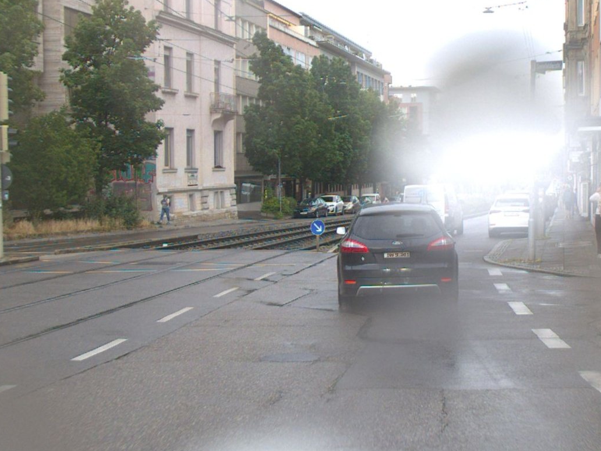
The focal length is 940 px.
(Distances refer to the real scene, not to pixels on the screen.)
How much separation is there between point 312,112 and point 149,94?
31271 mm

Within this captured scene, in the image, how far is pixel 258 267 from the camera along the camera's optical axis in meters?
21.6

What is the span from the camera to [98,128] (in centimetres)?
4389

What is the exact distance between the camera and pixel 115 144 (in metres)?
44.4

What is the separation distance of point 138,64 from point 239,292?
28763 millimetres

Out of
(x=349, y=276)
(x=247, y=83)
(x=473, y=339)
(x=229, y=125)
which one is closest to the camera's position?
(x=473, y=339)

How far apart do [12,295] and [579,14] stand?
1580 inches

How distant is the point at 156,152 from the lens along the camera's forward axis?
44.8 m

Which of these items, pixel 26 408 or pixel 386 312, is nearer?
pixel 26 408

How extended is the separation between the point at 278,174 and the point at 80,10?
81.8ft

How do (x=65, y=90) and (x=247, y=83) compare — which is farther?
(x=247, y=83)

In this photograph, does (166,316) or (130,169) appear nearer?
(166,316)

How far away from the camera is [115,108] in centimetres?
4437

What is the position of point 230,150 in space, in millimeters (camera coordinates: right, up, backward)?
(-4556, 4696, -62599)

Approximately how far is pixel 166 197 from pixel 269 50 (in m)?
23.3

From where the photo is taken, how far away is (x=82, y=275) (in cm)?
1971

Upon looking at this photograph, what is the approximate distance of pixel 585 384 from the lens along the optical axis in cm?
799

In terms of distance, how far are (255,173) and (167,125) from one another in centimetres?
2682

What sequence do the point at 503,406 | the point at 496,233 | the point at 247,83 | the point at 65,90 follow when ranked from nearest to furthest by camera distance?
the point at 503,406
the point at 496,233
the point at 65,90
the point at 247,83

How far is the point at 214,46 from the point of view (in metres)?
59.5

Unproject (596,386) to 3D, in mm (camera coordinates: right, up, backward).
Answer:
(2520, -1311, -7851)

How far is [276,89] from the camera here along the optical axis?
227 ft

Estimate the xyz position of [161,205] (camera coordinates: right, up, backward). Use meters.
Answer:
(-7.56, 1.07, -52.49)
